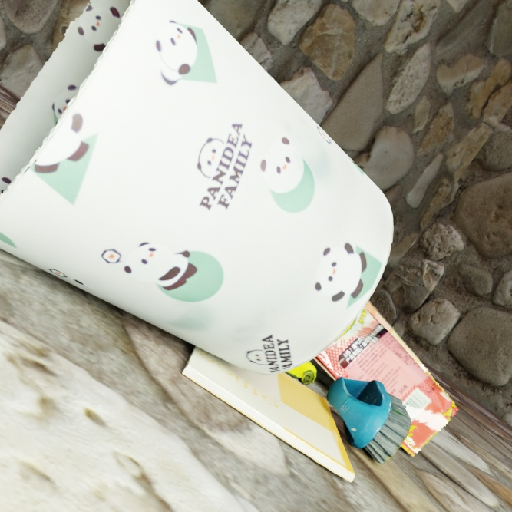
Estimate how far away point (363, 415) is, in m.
0.638
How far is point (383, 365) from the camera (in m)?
0.763
